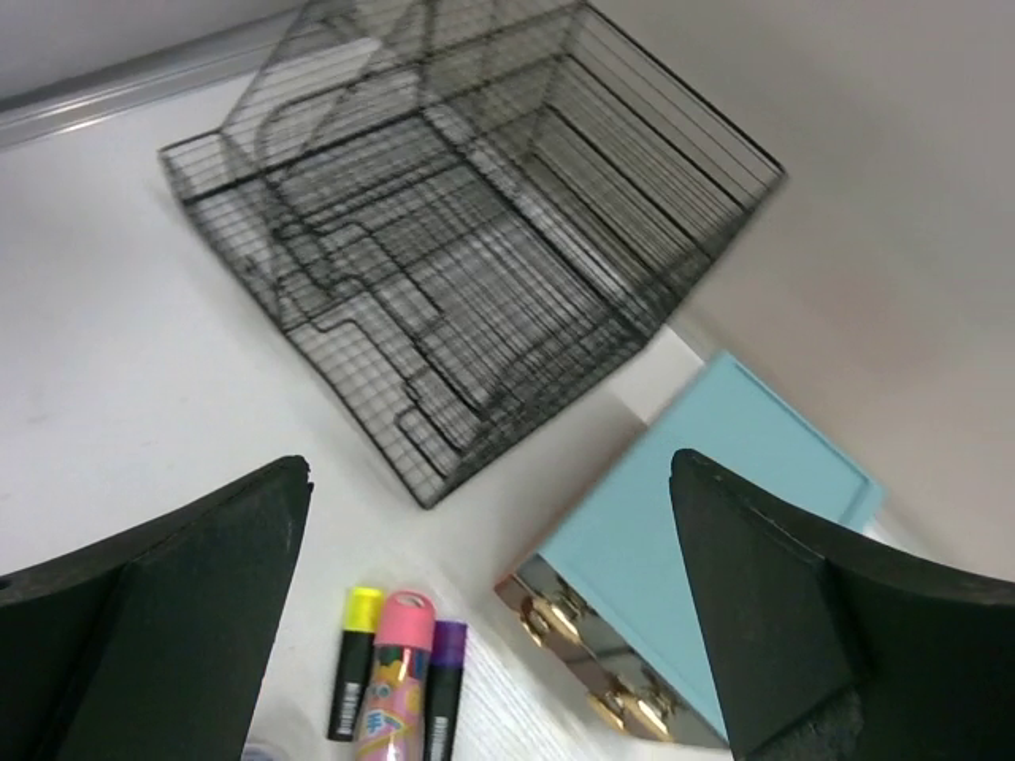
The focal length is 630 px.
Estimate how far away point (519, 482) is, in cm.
56.4
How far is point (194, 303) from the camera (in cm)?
57.3
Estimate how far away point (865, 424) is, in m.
0.591
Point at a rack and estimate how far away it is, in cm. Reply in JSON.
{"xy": [478, 238], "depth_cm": 68.3}
